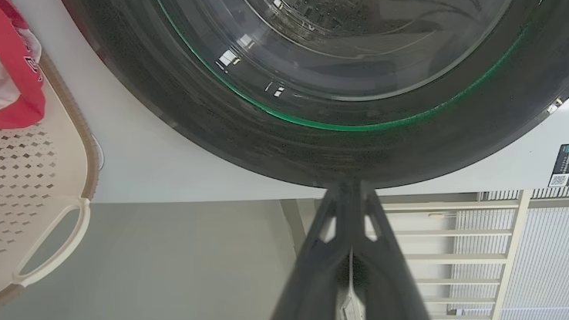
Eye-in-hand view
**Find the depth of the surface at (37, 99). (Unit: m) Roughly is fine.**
0.40

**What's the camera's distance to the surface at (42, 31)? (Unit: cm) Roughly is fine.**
43

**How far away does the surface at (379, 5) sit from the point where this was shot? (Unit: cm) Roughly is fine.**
37

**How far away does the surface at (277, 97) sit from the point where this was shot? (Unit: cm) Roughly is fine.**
42

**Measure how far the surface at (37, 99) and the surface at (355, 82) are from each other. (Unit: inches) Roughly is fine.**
12

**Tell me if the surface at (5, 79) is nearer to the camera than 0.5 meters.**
Yes

